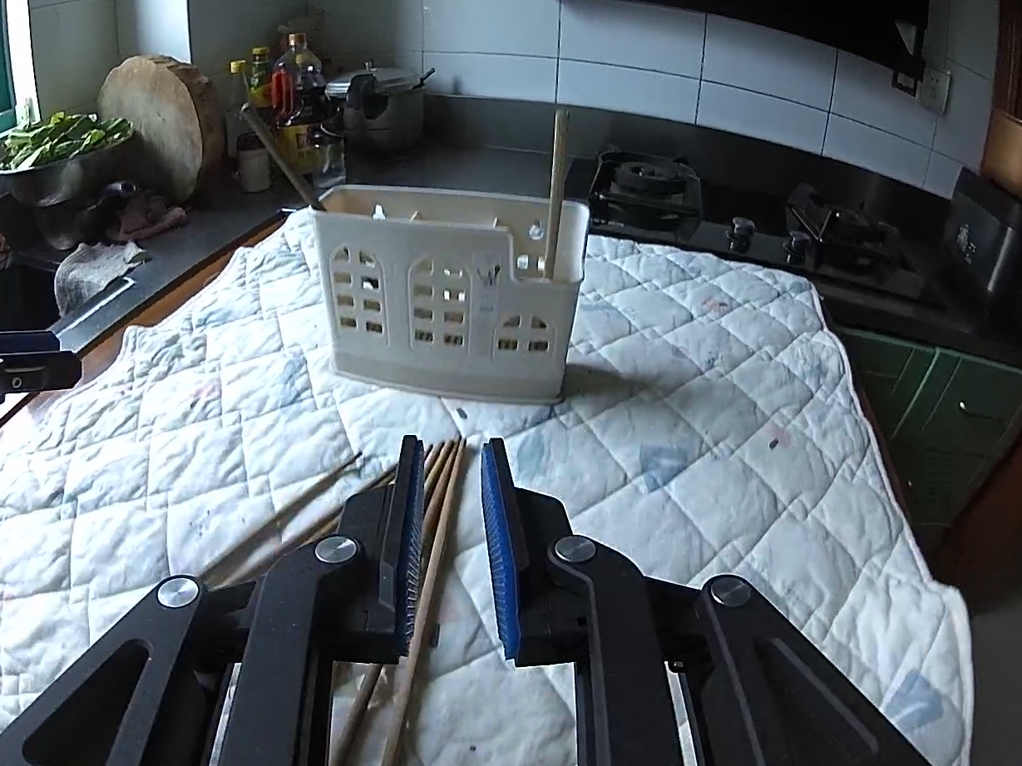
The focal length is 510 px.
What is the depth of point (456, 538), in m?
0.29
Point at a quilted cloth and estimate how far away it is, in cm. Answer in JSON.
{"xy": [708, 440], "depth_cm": 34.9}
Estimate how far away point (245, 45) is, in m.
0.95
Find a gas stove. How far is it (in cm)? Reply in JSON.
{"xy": [653, 200], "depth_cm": 81.9}
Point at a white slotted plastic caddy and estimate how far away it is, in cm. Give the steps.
Position in the image: (440, 297)
Edges: (323, 280), (575, 305)
Apparent size = √((575 − 323)² + (305 − 280)²) = 253 px
Actual size ≈ 18.2 cm
Depth = focal length × actual size ÷ apparent size = 510 × 18.2 ÷ 253 = 36.7 cm
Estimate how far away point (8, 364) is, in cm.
16.8
